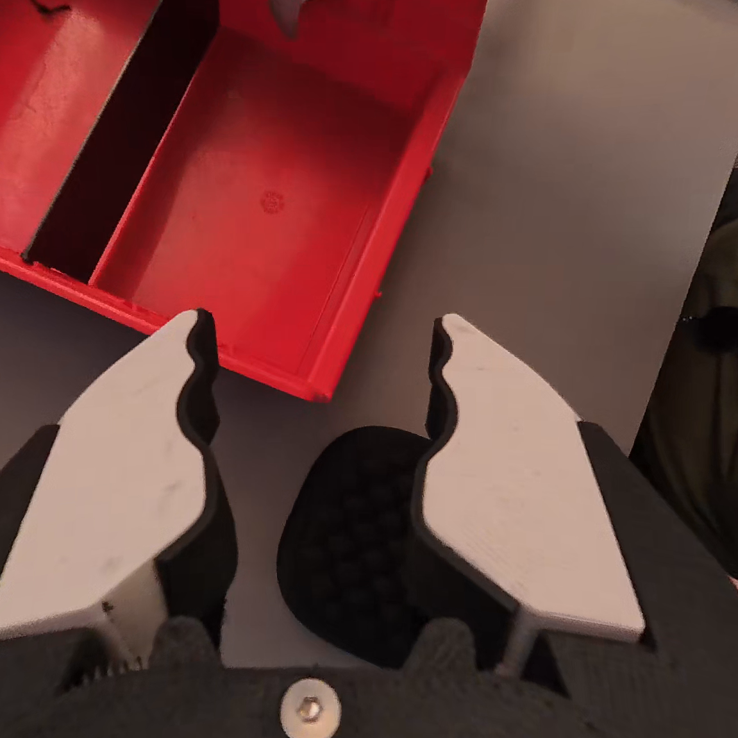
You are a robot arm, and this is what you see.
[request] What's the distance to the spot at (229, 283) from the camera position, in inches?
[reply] Approx. 11.9 in.
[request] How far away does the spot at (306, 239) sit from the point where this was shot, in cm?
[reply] Approx. 31.4 cm.
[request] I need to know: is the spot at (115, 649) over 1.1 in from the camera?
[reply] Yes.
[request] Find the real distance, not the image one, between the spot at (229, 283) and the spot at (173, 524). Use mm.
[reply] Approx. 251 mm.
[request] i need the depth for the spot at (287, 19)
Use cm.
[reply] Approx. 25.2 cm.
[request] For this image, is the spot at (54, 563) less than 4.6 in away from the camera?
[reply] Yes.
